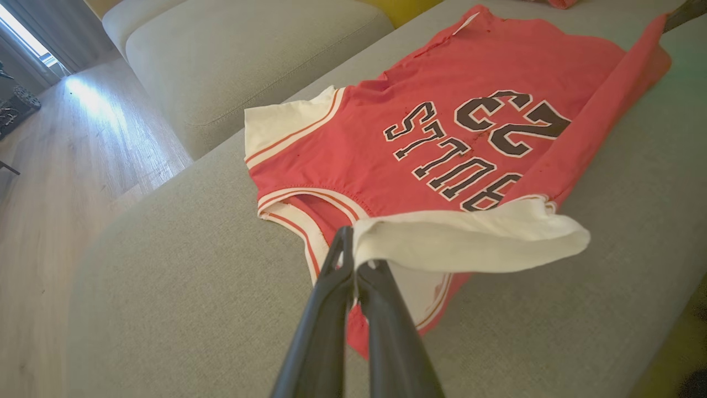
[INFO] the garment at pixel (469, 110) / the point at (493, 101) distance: 0.028 meters.
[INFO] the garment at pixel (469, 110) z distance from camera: 0.286 meters.
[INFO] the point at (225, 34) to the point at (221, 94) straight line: 0.290 meters.
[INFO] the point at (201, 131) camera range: 0.531 meters.
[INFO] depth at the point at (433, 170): 0.254 meters.
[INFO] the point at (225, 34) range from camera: 0.697 meters.
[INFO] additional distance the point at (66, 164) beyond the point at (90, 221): 0.331 meters.
